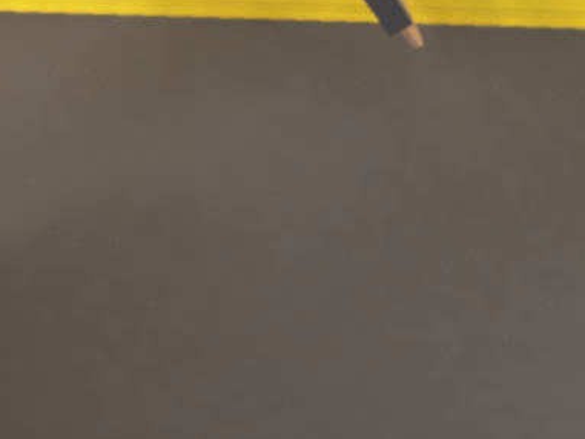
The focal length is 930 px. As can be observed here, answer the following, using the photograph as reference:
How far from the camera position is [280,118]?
0.68 metres

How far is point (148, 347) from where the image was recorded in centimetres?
53.4

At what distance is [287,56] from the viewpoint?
72.9 centimetres

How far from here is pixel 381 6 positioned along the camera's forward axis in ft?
1.92

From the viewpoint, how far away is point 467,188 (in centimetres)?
64.8
